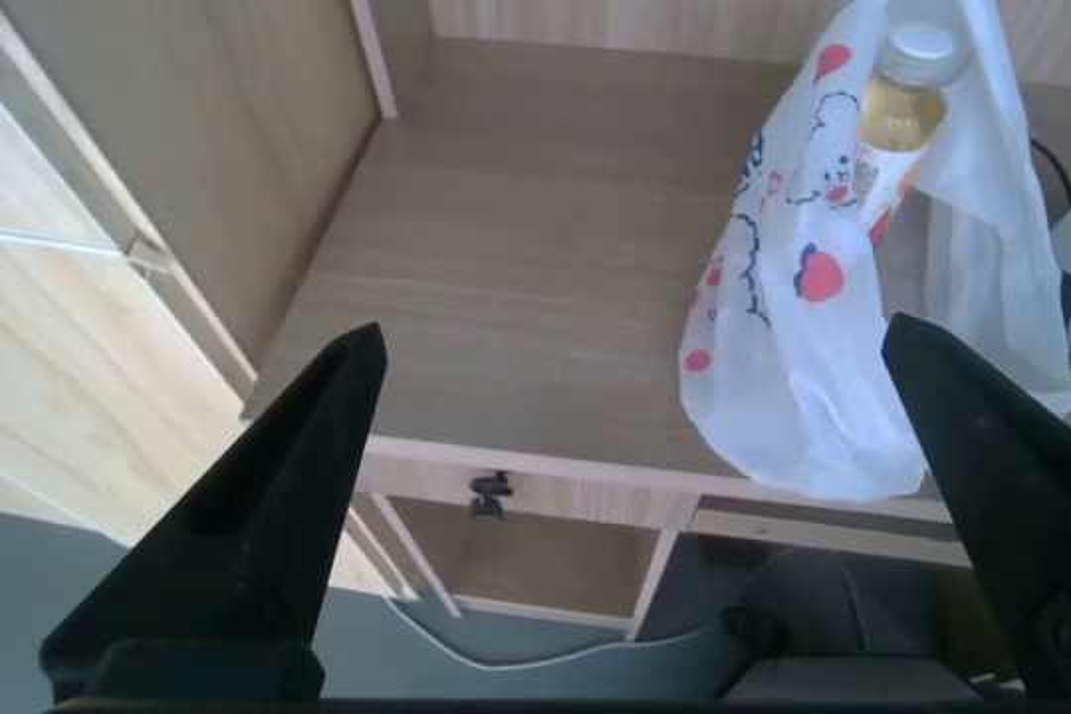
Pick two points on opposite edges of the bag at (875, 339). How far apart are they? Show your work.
Actual span ≈ 26.0 cm
Opposite edges: (803, 67), (915, 490)
Span in pixels = sqrt((915 - 803)^2 + (490 - 67)^2) = 438 px
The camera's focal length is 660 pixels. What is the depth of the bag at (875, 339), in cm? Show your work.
Depth = focal length * actual span / span in pixels = 660 * 26.0 / 438 = 39.2 cm
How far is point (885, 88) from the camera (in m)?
0.40
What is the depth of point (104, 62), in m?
0.34
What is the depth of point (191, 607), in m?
0.07
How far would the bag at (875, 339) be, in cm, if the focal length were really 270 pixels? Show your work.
Depth = focal length * actual span / span in pixels = 270 * 26.0 / 438 = 16.0 cm
